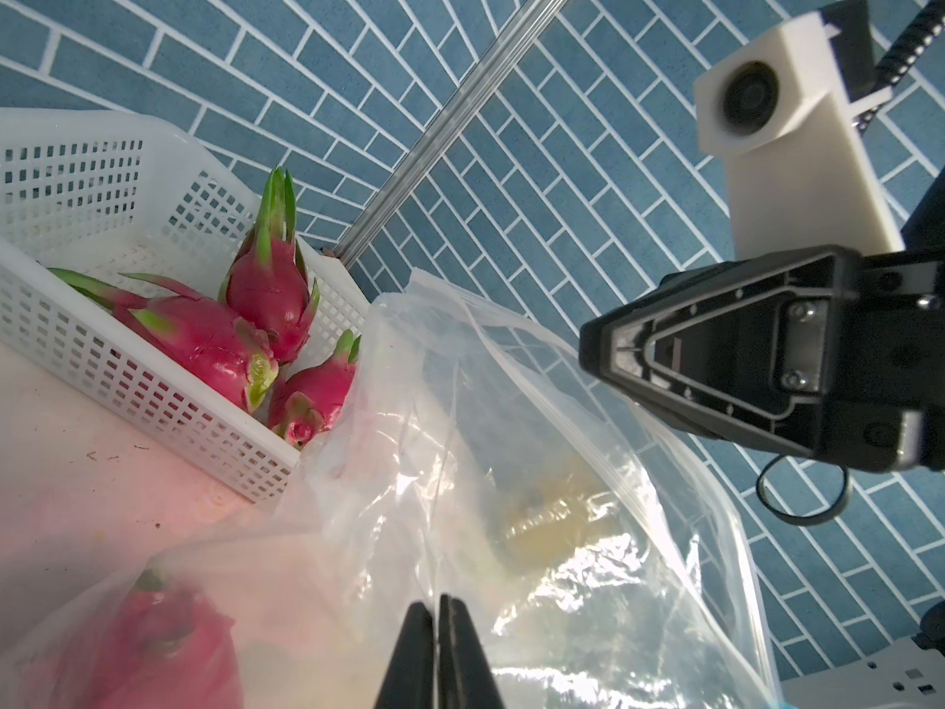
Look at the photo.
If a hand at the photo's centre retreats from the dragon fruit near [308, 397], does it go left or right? right
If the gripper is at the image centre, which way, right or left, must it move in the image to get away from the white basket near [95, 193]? right
